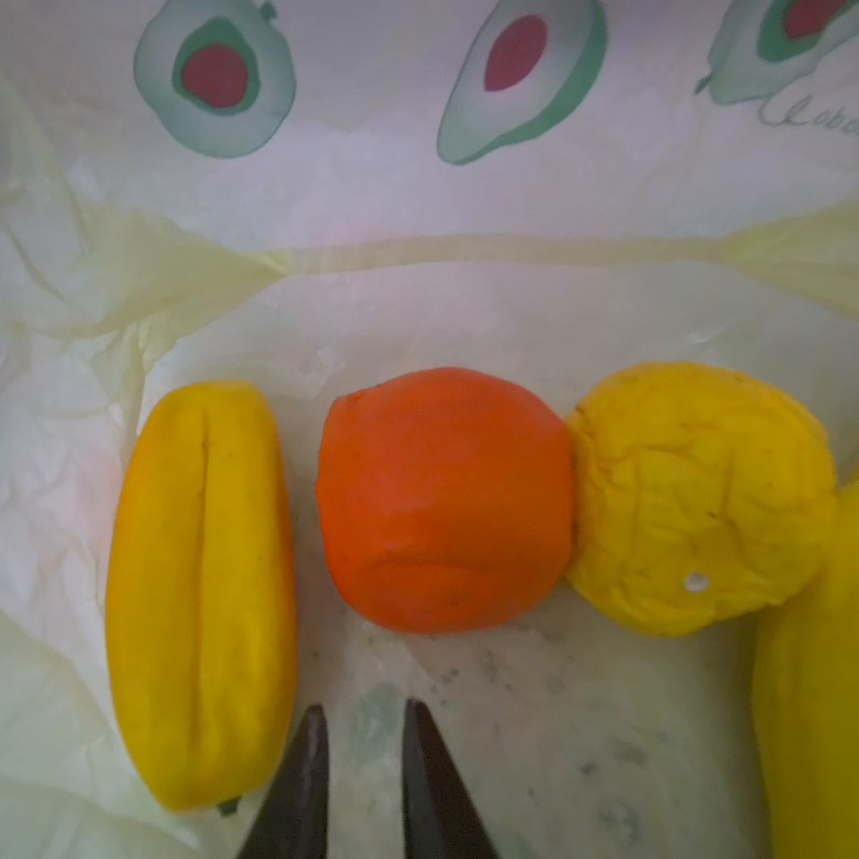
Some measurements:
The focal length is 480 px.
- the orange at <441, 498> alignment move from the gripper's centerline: 2 centimeters right; 3 centimeters up
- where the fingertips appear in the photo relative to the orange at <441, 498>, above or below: below
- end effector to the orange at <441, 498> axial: 4 centimeters
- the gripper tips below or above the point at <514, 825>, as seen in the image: above
